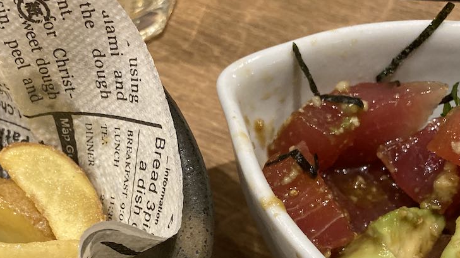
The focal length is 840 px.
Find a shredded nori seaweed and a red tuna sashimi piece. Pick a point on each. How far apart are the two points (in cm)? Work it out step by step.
Shredded nori seaweed: pixel (416, 42), depth ~ 27.6 cm
Red tuna sashimi piece: pixel (361, 125), depth ~ 26.3 cm
Offset across the image ~ 3.6 cm
Depth offset = 27.6 - 26.3 = 1.3 cm
Total distance = sqrt(offset across the image**2 + depth offset**2) = sqrt(3.6**2 + 1.3**2) = 3.8 cm
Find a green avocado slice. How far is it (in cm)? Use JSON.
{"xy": [390, 253], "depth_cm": 23.6}
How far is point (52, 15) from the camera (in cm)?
22.7
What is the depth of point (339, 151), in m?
0.263
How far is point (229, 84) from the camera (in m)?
0.257
